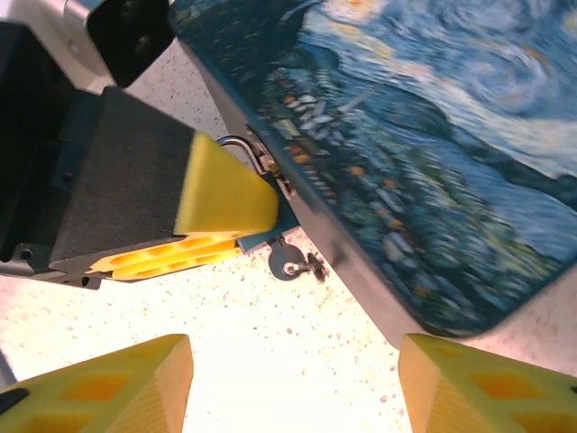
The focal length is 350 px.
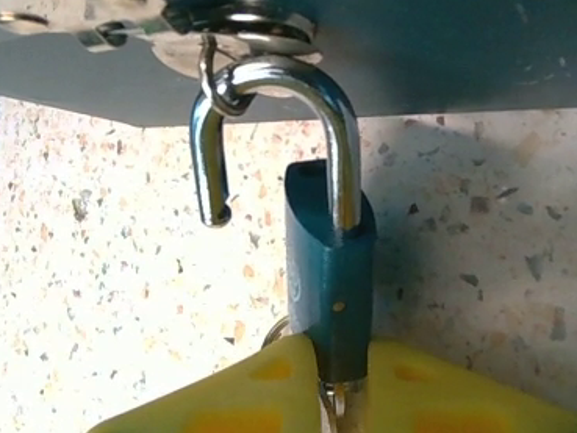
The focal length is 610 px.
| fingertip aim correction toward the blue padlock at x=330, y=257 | left 0.1 in; up 0.9 in |
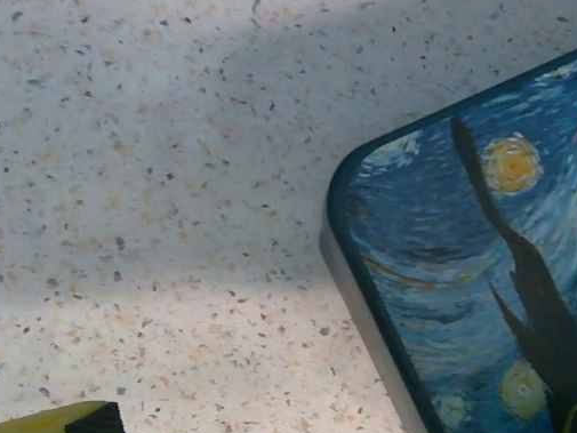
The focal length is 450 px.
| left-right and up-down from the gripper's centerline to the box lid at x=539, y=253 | right 1.9 in; up 1.0 in |
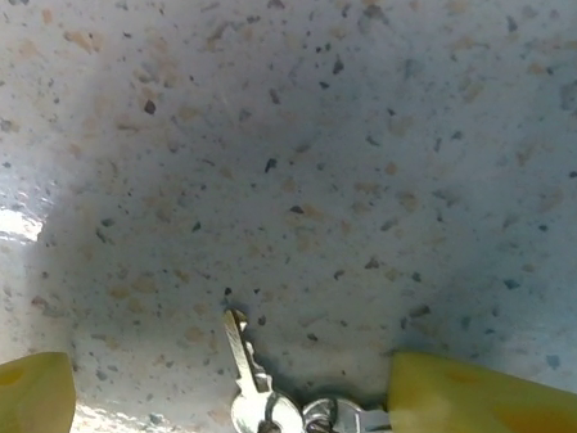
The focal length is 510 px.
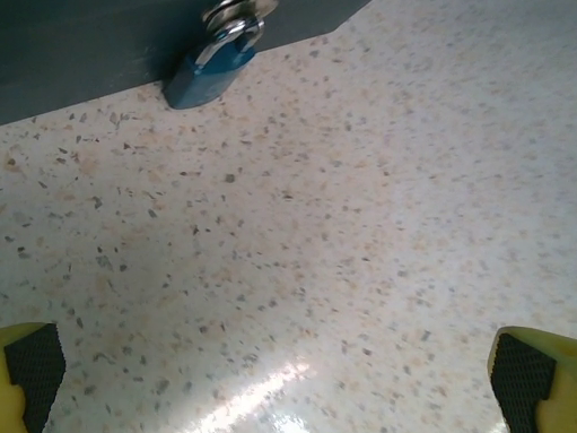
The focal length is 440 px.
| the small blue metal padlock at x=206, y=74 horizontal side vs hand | left |
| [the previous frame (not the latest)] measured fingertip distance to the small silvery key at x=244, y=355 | 0.2 in |
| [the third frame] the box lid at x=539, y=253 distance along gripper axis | 1.2 in |
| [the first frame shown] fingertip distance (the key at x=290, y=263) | 1.7 in |
